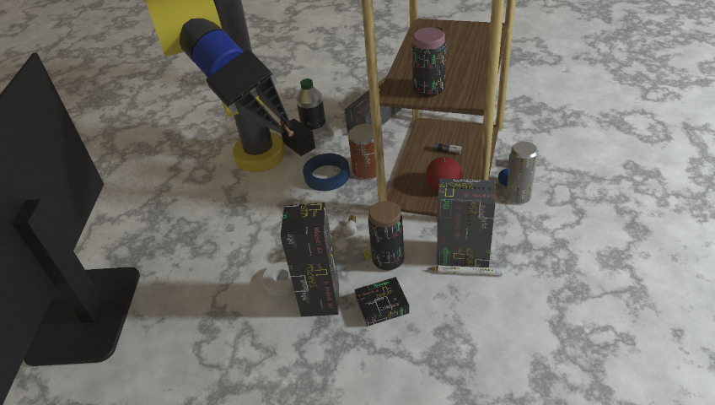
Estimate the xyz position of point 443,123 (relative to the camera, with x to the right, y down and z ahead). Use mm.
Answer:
(217, -198, 1476)

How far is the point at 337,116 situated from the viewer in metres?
1.55

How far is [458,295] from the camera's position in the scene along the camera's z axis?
3.599ft

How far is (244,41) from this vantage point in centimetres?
120.6

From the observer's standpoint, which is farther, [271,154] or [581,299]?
[271,154]

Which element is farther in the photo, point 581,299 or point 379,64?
point 379,64

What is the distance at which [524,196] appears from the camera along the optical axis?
4.058 ft

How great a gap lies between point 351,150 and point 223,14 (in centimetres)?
39.4

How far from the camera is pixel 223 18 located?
3.766 feet

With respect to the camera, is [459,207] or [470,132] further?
[470,132]

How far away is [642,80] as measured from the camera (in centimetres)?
155.2

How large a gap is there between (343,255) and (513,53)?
2.911ft

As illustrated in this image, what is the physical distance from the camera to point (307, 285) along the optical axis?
3.377 ft

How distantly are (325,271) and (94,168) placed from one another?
55.8cm

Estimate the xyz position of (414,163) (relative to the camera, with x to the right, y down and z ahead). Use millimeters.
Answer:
(133, -92, 1374)

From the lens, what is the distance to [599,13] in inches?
72.39

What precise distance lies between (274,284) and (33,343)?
17.93 inches
